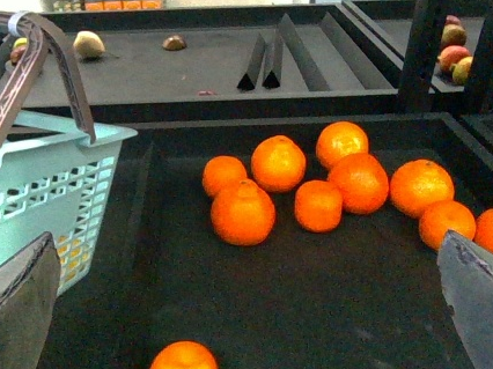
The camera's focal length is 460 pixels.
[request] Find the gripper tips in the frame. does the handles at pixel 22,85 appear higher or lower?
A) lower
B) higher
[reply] B) higher
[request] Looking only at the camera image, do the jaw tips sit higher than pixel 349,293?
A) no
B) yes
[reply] B) yes
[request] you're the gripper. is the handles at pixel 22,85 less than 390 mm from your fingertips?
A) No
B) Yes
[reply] B) Yes
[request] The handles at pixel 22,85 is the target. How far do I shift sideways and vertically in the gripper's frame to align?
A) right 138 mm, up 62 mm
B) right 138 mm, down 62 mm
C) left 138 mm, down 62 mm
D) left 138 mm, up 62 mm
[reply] C) left 138 mm, down 62 mm
